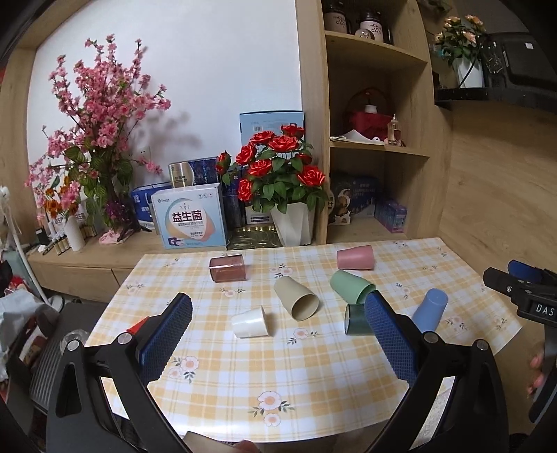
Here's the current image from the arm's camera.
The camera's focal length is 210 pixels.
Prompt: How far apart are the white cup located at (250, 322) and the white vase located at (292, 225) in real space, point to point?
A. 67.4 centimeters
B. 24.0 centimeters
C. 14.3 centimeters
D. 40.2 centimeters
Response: D

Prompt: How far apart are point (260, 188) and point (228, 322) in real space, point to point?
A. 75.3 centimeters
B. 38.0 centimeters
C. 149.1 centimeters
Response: B

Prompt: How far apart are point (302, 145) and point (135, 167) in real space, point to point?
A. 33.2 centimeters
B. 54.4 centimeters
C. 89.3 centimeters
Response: C

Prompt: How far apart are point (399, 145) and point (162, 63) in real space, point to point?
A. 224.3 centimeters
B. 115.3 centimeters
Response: B

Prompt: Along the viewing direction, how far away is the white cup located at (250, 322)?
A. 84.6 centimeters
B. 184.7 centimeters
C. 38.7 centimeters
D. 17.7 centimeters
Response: C

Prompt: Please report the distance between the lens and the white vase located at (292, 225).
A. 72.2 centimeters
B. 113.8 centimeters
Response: A

